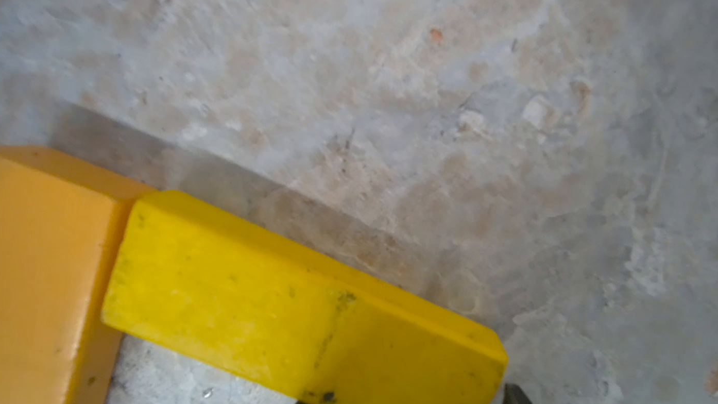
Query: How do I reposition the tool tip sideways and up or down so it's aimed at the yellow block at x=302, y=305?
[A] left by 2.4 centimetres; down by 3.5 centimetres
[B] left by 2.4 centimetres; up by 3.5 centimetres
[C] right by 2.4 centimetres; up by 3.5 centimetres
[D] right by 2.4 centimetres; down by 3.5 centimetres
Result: B
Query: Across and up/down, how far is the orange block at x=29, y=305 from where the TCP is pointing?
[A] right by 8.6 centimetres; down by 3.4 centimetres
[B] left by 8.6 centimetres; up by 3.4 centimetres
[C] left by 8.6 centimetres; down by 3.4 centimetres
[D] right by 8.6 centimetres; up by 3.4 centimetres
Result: B
